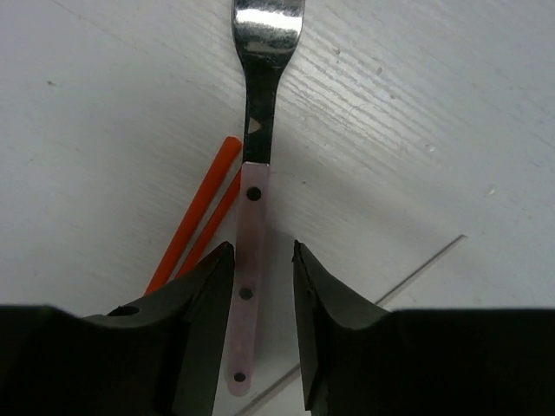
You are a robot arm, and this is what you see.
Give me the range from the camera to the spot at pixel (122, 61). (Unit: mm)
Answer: 134 mm.
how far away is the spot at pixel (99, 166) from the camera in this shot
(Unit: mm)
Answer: 144 mm.
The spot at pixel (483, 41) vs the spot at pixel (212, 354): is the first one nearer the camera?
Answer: No.
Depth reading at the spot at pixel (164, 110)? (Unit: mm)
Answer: 139 mm.
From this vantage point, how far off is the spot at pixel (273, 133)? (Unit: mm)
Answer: 142 mm.
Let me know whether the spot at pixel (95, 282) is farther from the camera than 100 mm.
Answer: Yes.
